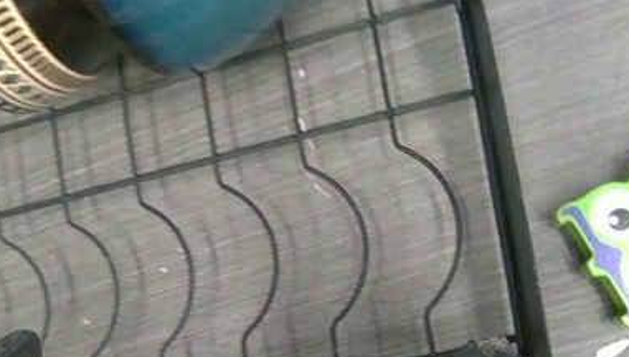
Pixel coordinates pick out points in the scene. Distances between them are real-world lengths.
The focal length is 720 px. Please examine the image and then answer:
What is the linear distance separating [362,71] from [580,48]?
82 mm

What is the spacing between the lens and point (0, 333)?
32.0cm

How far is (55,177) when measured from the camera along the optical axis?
32.6cm

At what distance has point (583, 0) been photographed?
0.943ft

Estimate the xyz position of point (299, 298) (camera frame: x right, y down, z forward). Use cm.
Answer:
(-0.6, 4.9, 29.0)

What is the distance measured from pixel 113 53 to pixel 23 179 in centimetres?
9.1

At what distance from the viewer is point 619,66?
0.920 feet

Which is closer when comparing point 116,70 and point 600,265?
point 600,265

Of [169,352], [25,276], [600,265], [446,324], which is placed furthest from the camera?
[25,276]

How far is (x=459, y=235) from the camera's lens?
257mm

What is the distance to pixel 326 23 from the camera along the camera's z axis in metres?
0.305

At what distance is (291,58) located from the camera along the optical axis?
0.306 metres

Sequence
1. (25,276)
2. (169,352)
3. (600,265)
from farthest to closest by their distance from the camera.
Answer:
(25,276)
(169,352)
(600,265)

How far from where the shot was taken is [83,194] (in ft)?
0.995

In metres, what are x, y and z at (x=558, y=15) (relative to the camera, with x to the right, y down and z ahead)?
(0.092, -0.061, 0.289)

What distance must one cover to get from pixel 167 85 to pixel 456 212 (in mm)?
130

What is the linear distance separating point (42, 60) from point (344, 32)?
11.0 centimetres

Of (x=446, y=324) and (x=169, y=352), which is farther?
(x=169, y=352)

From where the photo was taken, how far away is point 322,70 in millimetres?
302

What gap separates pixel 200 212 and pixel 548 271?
142 mm

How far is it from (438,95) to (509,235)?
0.225ft

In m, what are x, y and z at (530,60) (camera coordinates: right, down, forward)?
(0.082, -0.044, 0.288)

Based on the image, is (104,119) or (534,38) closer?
(534,38)
